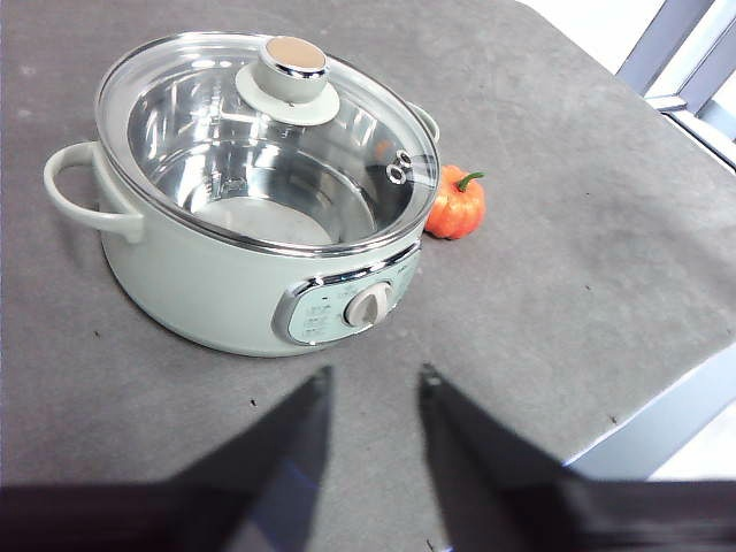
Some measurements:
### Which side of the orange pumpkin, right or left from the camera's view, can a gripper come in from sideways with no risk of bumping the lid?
right

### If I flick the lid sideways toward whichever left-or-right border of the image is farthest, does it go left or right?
right

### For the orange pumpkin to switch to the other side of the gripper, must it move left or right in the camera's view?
left

